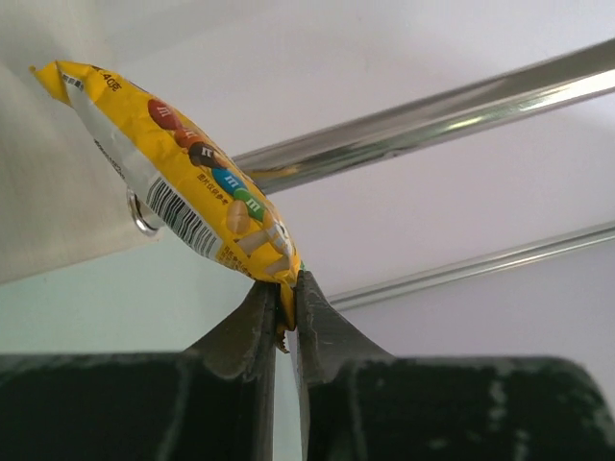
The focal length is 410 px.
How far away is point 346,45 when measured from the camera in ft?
1.125

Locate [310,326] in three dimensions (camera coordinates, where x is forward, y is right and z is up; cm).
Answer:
(9.3, 0.1, -2.2)

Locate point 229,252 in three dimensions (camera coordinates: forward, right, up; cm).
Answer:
(12.6, -2.4, -0.7)

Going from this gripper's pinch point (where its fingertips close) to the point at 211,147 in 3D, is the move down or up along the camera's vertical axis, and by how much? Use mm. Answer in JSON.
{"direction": "up", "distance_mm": 46}

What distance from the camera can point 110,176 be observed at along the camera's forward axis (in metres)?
0.201

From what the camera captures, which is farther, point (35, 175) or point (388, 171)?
point (388, 171)

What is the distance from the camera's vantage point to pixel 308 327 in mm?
93

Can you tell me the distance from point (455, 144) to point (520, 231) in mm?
349

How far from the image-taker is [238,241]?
126 mm

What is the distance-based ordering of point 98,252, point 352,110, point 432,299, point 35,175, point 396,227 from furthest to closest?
point 432,299, point 396,227, point 352,110, point 98,252, point 35,175

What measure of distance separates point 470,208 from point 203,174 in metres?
0.582

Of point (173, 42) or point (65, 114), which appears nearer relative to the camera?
point (65, 114)

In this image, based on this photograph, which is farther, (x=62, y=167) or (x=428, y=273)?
(x=428, y=273)

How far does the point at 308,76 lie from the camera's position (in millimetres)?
361

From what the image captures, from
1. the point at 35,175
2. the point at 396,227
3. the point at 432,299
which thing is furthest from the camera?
the point at 432,299

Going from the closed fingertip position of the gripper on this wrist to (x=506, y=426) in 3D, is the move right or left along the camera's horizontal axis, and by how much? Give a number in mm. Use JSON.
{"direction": "right", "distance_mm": 22}

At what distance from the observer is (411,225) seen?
644 millimetres

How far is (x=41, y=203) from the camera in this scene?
146 millimetres

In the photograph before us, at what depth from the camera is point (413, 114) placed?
0.670 feet

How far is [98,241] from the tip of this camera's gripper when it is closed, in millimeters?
88

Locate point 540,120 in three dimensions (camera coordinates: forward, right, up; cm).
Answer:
(48.8, 27.0, 12.8)

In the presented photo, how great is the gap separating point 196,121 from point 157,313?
17.5cm

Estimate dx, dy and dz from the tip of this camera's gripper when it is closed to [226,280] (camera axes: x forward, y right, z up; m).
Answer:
(0.375, -0.097, -0.046)

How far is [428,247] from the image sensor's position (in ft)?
2.389

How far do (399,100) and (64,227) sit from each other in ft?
1.114

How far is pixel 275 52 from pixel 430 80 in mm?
157

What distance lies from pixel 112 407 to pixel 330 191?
19.41 inches
